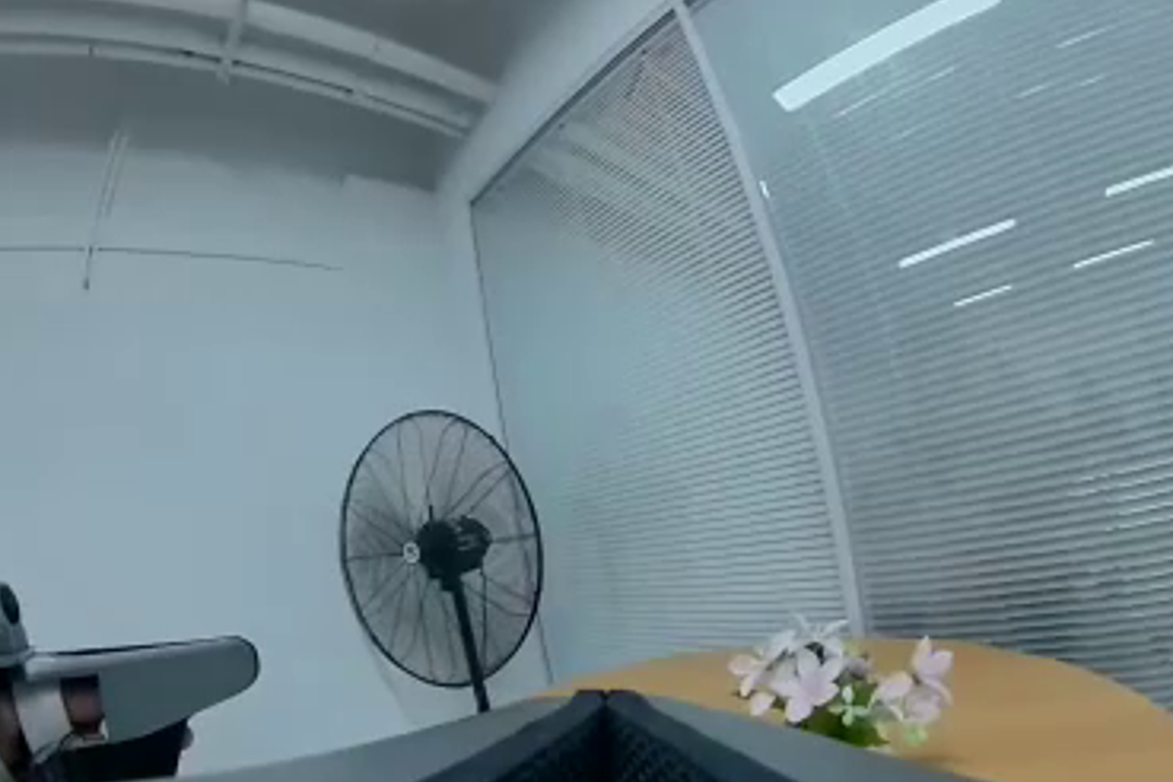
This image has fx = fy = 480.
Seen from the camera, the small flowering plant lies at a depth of three hundred eighty-two millimetres.
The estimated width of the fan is six hundred twelve millimetres.
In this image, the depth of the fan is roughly one thousand three hundred twenty-three millimetres.
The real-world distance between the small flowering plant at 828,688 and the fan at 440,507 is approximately one thousand one hundred fifty-eight millimetres.
